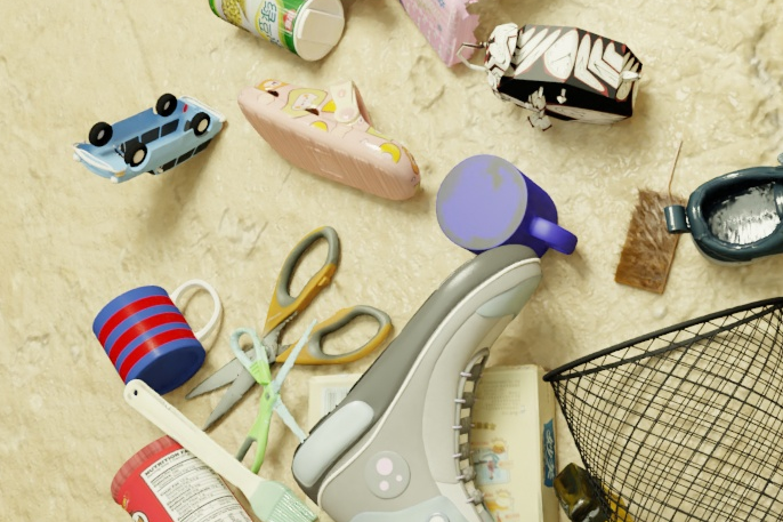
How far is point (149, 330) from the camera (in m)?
0.938
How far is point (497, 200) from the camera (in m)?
0.832
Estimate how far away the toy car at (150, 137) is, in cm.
98.9
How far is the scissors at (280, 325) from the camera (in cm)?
96.3
